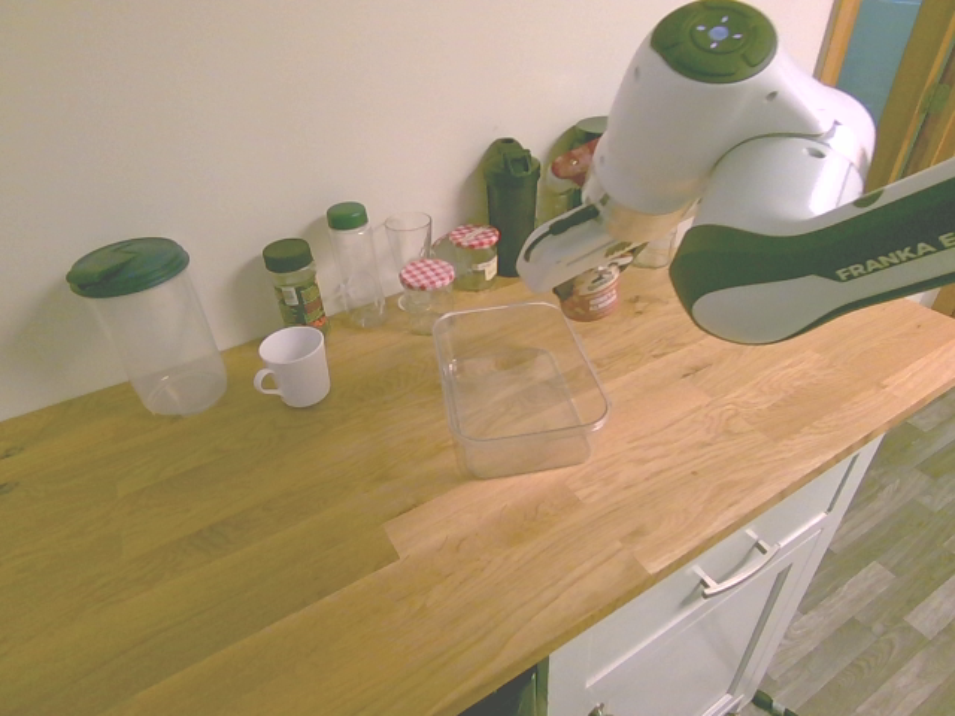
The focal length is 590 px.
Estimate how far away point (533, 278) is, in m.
0.529
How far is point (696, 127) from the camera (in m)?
0.362
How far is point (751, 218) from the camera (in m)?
0.358
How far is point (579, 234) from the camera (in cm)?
50.4
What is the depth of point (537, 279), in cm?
52.7
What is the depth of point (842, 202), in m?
0.358
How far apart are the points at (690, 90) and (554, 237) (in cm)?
16.8
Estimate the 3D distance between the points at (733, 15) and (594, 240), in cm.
19.5
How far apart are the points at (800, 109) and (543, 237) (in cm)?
19.7
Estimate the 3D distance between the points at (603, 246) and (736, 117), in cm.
19.0
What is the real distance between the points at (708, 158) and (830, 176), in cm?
7.3
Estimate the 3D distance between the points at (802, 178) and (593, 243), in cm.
18.2
